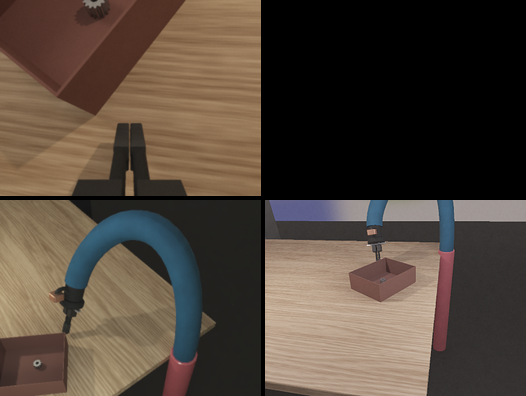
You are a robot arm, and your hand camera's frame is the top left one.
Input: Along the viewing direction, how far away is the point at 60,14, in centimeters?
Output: 21.0
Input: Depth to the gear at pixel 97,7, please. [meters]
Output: 0.187
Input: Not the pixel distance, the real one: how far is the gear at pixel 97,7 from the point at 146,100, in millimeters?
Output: 110
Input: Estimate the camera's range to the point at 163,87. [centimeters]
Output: 17.6
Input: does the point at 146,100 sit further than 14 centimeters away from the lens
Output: Yes
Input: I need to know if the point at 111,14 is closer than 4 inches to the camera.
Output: No
